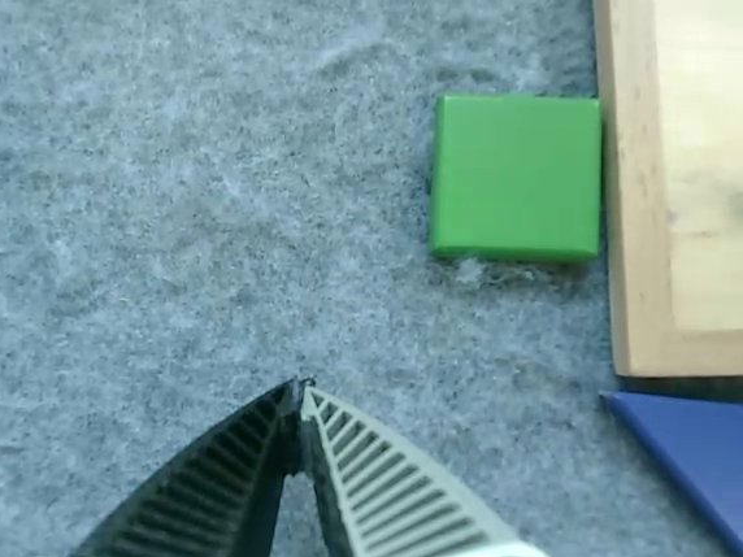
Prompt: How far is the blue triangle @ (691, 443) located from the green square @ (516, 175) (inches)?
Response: 2.5

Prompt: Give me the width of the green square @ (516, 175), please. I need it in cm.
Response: 3.5

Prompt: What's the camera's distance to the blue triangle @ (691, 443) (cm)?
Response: 11.7

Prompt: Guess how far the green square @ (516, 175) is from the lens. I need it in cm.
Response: 12.4

